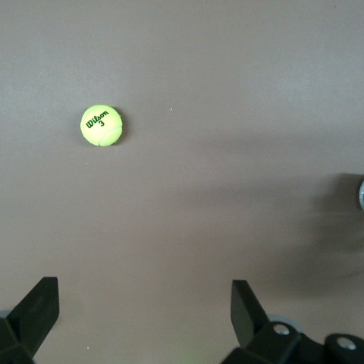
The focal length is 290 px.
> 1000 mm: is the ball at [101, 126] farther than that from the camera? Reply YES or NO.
NO.
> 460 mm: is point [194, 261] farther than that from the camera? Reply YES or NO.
YES.
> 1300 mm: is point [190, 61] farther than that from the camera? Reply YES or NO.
NO.
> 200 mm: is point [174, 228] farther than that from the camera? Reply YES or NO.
YES.
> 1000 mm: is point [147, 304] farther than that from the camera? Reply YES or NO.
NO.
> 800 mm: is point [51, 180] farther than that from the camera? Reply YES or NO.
NO.
